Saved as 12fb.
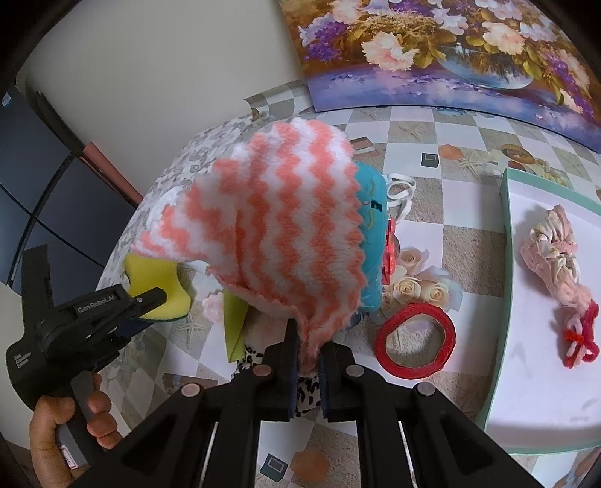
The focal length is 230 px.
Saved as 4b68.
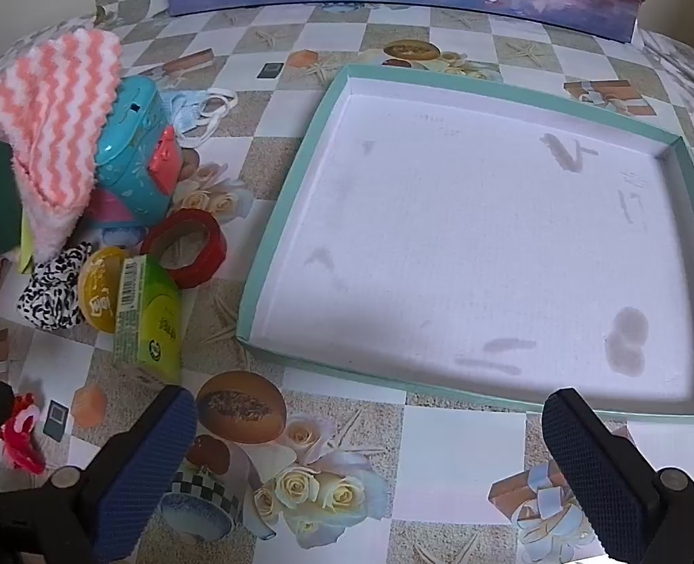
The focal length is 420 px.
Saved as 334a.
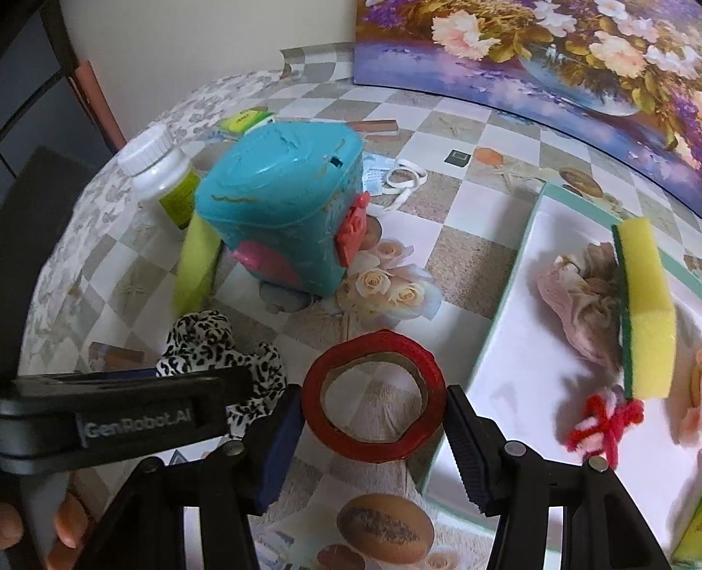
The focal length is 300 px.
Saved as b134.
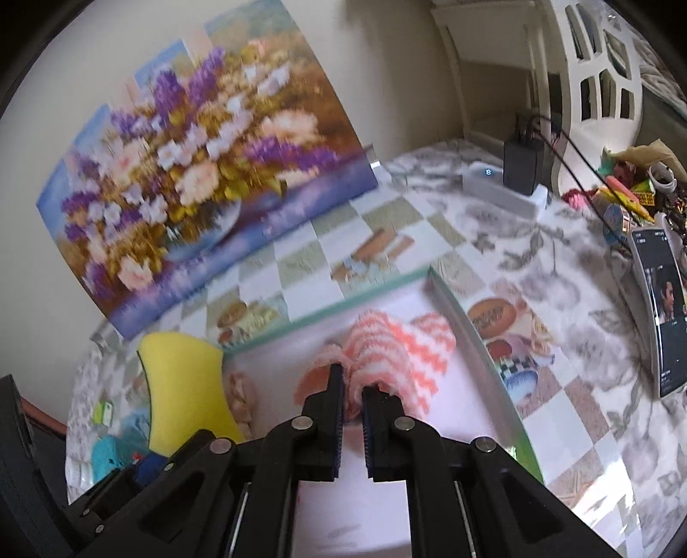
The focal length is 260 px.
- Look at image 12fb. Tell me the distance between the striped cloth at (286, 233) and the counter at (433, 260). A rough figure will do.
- Roughly 13cm
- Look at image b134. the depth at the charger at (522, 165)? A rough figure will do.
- Roughly 21cm
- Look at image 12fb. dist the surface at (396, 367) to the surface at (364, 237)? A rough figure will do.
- Roughly 9cm
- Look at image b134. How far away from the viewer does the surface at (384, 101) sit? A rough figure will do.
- Roughly 37cm
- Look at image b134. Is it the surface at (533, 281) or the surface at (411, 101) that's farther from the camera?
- The surface at (411, 101)
